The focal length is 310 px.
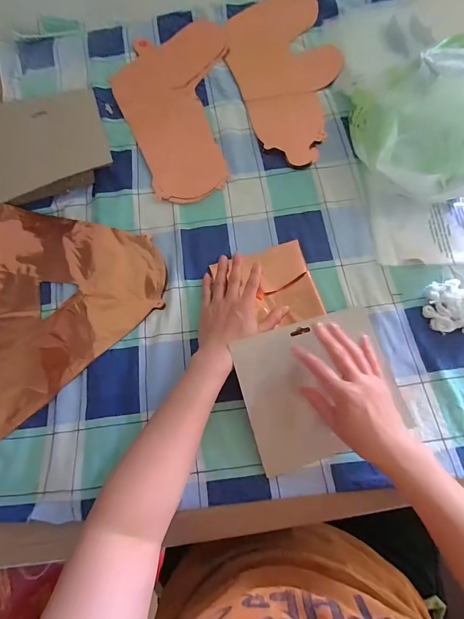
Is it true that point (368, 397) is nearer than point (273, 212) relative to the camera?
Yes

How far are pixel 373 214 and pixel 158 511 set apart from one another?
0.477 metres

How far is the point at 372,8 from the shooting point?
24.64 inches

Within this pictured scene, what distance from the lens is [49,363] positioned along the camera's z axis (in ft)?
1.435

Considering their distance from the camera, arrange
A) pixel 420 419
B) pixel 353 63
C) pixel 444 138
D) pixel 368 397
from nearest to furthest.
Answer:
pixel 368 397
pixel 420 419
pixel 444 138
pixel 353 63

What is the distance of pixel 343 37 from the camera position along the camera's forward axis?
0.615 meters

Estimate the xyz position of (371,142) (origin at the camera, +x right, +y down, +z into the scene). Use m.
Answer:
(0.198, -0.237, 0.444)

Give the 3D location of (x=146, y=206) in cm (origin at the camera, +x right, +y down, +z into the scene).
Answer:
(-13.7, -16.4, 50.0)

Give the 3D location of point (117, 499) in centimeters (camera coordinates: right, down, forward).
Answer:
(-11.0, 18.1, 29.8)

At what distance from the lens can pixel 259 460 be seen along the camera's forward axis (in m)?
0.372

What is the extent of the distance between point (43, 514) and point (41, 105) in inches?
25.71

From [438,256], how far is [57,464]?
58.4 cm

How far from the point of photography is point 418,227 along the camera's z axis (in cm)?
46.4

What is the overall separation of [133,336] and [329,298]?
0.280m

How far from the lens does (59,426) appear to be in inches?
15.92

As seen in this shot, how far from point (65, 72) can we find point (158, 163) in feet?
1.093

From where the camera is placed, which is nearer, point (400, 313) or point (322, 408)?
point (322, 408)

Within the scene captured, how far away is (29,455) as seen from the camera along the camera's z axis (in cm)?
40.7

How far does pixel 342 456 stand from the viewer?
14.46 inches

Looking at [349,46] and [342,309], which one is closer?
[342,309]

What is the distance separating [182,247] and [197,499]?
0.336 metres

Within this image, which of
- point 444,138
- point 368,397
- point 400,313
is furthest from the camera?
point 444,138

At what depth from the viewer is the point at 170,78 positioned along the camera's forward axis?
602mm
